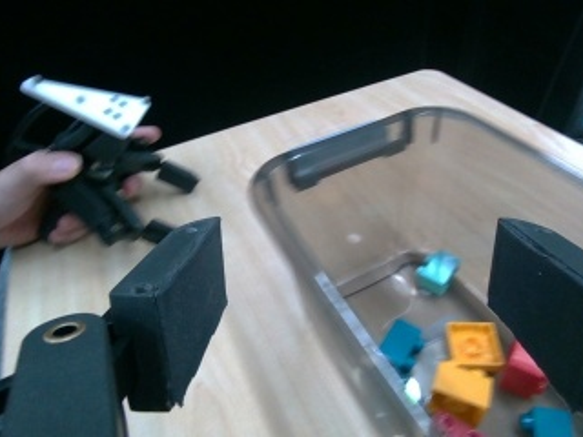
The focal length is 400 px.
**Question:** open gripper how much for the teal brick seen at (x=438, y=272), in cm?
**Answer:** 2.7

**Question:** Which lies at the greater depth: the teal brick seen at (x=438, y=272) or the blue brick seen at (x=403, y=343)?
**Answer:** teal brick

